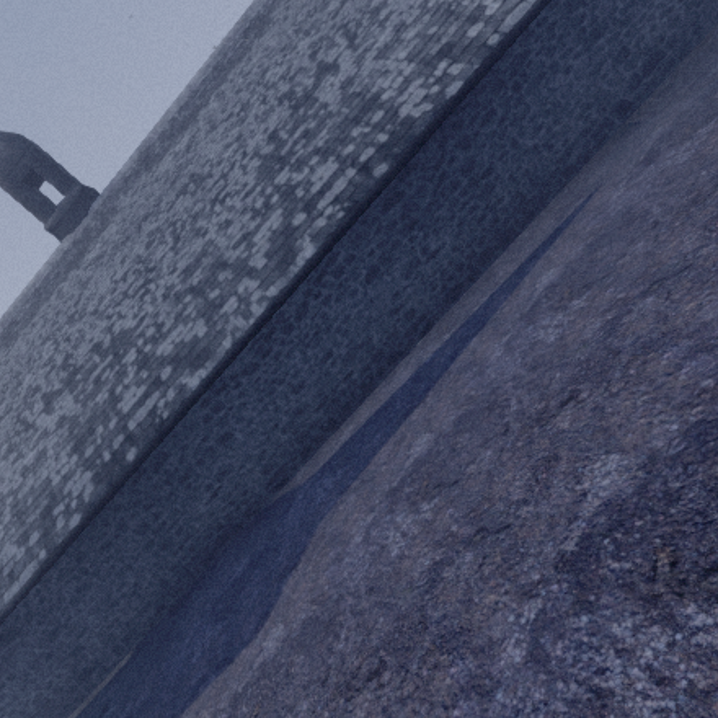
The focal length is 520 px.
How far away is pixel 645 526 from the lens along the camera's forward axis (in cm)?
387

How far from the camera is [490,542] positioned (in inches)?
194

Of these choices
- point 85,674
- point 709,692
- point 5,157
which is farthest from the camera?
point 5,157

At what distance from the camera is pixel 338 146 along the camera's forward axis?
11.7 metres

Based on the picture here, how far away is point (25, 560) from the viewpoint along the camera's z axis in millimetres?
10984

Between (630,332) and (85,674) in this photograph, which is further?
(85,674)

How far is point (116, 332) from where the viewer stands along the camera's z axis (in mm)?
12888

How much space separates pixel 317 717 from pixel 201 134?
1468 centimetres

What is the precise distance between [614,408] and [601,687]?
8.31ft

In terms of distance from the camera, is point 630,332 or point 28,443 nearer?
point 630,332

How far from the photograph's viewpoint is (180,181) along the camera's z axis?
47.4 feet

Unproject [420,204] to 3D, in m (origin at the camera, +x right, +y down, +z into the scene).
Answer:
(1.18, -3.12, 11.07)

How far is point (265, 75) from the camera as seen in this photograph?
14.4 m

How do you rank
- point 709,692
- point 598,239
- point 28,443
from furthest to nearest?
point 28,443 → point 598,239 → point 709,692

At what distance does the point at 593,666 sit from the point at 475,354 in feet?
18.2

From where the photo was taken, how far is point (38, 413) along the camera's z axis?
512 inches

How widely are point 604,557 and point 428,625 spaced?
1.69 metres

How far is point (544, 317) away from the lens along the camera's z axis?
7632mm

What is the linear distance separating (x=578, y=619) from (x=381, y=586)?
250 cm

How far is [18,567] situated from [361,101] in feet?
43.0

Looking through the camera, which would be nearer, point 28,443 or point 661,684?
point 661,684

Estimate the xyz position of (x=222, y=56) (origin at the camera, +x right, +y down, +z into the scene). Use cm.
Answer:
(-417, -907, 1583)

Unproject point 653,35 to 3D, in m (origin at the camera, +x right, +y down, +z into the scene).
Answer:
(5.62, -6.27, 11.32)
